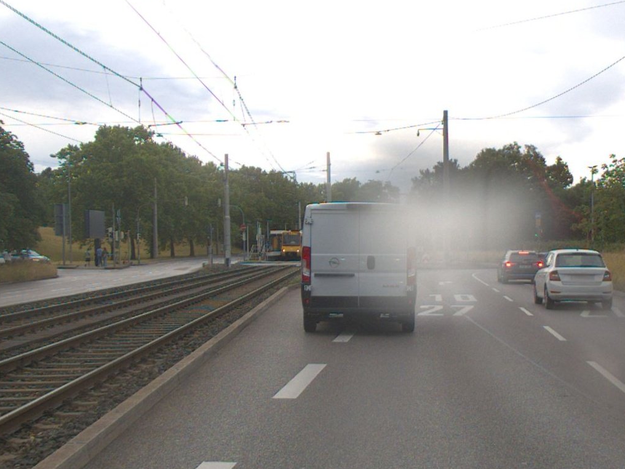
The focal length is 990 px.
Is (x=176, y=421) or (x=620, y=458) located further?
(x=176, y=421)

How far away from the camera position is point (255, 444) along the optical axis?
7389mm

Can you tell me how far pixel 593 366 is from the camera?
11.8m

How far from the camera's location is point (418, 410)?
869 cm

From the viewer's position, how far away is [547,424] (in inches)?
319

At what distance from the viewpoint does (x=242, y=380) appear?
10.7m

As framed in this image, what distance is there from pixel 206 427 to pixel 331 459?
161cm

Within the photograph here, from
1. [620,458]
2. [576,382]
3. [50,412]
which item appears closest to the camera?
[620,458]

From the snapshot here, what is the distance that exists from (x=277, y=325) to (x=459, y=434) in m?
10.3

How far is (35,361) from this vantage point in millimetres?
13512

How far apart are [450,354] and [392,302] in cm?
334

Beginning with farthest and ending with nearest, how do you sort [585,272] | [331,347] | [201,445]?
[585,272]
[331,347]
[201,445]

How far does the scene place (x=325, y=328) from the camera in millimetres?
16892

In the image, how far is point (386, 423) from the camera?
814 centimetres

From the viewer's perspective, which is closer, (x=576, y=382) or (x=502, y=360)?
(x=576, y=382)

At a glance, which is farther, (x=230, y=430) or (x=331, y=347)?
(x=331, y=347)

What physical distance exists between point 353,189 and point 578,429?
923 cm

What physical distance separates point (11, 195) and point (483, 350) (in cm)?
4781

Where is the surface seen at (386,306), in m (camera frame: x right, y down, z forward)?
(1.23, 1.14, 16.47)

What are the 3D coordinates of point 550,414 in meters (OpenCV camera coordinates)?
(2.07, 1.49, 8.51)

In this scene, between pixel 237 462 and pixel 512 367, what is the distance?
578cm

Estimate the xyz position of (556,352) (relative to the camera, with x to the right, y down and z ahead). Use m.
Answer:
(3.29, 1.51, 13.22)

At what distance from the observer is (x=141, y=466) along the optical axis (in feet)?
21.9
